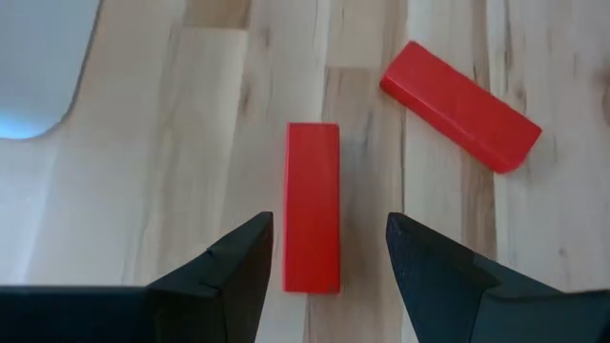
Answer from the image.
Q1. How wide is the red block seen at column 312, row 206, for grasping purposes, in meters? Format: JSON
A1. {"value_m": 0.024}

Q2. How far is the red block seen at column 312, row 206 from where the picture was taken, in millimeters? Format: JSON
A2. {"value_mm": 135}

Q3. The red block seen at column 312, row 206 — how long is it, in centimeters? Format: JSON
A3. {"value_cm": 7.4}

